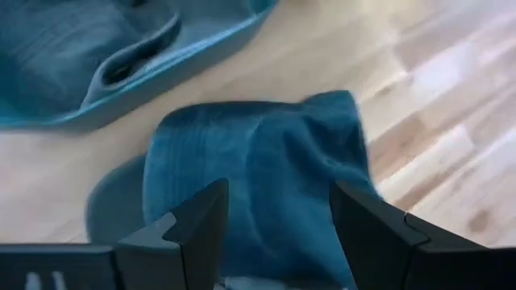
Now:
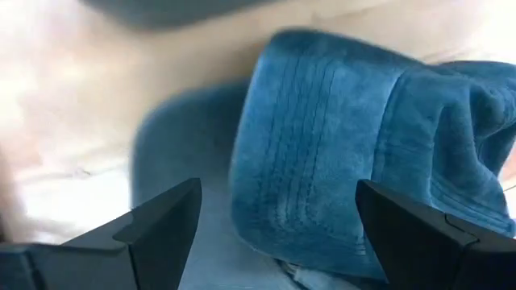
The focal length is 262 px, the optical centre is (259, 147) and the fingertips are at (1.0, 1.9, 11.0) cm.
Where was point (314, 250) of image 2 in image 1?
[232, 257]
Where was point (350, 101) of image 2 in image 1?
[222, 147]
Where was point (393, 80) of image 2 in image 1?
[256, 124]
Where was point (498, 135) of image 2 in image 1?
[351, 137]
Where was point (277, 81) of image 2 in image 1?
[166, 148]
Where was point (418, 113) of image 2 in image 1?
[270, 144]
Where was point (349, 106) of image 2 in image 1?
[222, 151]
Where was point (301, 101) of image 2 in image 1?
[184, 157]
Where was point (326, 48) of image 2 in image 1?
[202, 115]
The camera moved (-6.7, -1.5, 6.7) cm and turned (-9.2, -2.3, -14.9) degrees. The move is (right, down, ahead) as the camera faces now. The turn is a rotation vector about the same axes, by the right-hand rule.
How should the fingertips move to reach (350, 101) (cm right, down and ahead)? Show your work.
Same point in image 1: (222, 147)
Lens distortion: small
With the camera's turn undone = (222, 147) rotated by (9.2, 2.3, 14.9) degrees = (239, 97)
Parallax in x = 239 − 350 = -111 px
Pixels from centre = 239 − 259 = -20 px
Depth = (focal length × move right − pixels from centre × move ahead) ÷ parallax = (262 × (-6.7) − (-20) × 6.7) ÷ (-111) = (-1755.4 − (-134)) ÷ (-111) = -1621.4 ÷ (-111) = 14.6 cm
Right of the camera = (x − centre x) × depth ÷ focal length = (350 − 259) × 14.6 ÷ 262 = 5.1 cm
Down from the camera = (y − centre y) × depth ÷ focal length = (101 − 147) × 14.6 ÷ 262 = -2.6 cm
From the fingertips = (right, down, depth) − fingertips = (5.1, -2.6, 14.6) − (1.0, 1.9, 11.0) = (4.1, -4.5, 3.6) cm
Would closing now pinch that exact spot? no
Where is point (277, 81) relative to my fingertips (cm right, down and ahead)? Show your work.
Same point in image 1: (166, 148)
Lens distortion: small
With the camera's turn undone = (166, 148) rotated by (9.2, 2.3, 14.9) degrees = (184, 83)
Parallax in x = 184 − 277 = -93 px
Pixels from centre = 184 − 259 = -75 px
Depth = (focal length × move right − pixels from centre × move ahead) ÷ parallax = (262 × (-6.7) − (-75) × 6.7) ÷ (-93) = (-1755.4 − (-502.5)) ÷ (-93) = -1252.9 ÷ (-93) = 13.5 cm
Right of the camera = (x − centre x) × depth ÷ focal length = (277 − 259) × 13.5 ÷ 262 = 0.9 cm
Down from the camera = (y − centre y) × depth ÷ focal length = (81 − 147) × 13.5 ÷ 262 = -3.4 cm
From the fingertips = (right, down, depth) − fingertips = (0.9, -3.4, 13.5) − (1.0, 1.9, 11.0) = (-0.1, -5.3, 2.5) cm
Would closing now pinch that exact spot? no
